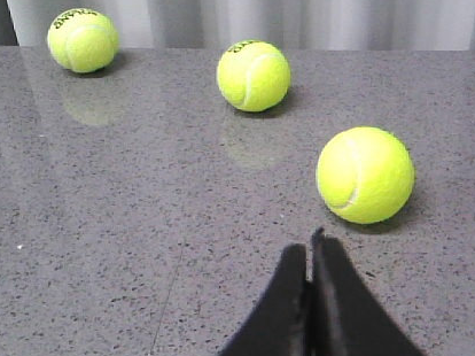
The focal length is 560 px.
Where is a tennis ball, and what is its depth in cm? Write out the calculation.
Location: (364, 172)
Endpoints: (350, 128), (380, 221)
Apparent span = √((380 - 350)² + (221 - 128)²) = 98 px
Physical span ≈ 6.6 cm
Depth = focal length · physical span / apparent span = 560 · 6.6 / 98 = 37.7 cm
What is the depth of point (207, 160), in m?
0.470
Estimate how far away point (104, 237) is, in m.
0.385
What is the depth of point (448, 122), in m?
0.527
